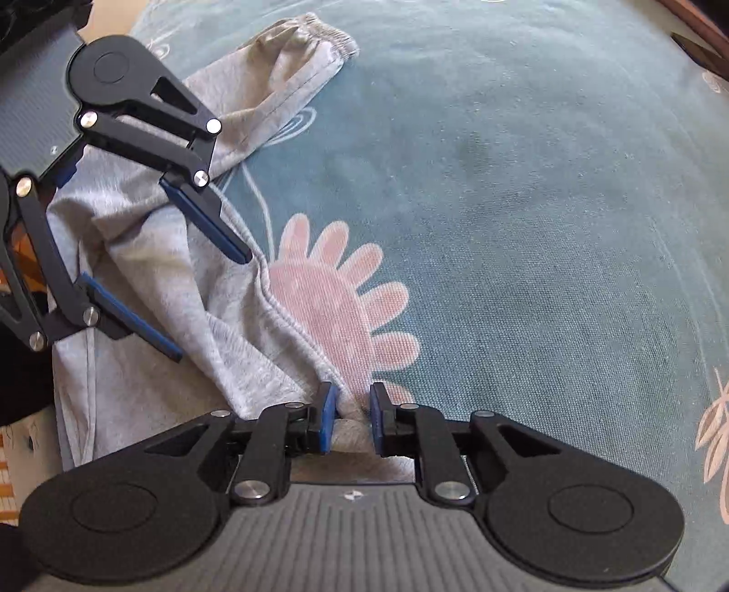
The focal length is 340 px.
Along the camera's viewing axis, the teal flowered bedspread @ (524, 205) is 166 millimetres out.
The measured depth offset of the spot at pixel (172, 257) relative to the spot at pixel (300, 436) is 64 millimetres.
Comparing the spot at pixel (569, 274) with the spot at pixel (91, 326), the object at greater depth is the spot at pixel (569, 274).
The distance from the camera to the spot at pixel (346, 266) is 180 millimetres.
